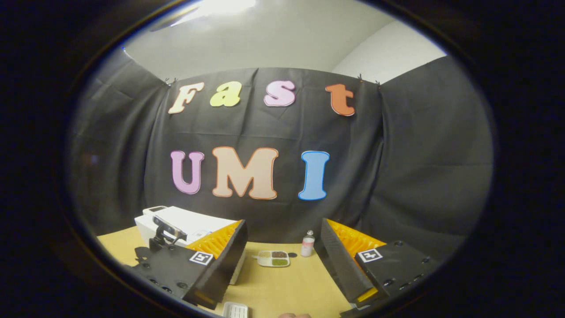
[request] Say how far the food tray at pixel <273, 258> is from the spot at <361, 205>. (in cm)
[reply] Approximately 64.4 cm.
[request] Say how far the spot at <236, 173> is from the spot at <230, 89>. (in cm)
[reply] Approximately 63.1 cm.
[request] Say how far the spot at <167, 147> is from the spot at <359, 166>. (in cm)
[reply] Approximately 126.6 cm.
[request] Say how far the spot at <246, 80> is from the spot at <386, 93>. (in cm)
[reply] Approximately 101.1 cm.
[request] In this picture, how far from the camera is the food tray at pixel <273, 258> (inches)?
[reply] Maybe 22.5 in.
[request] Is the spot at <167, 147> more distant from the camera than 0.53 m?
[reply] yes
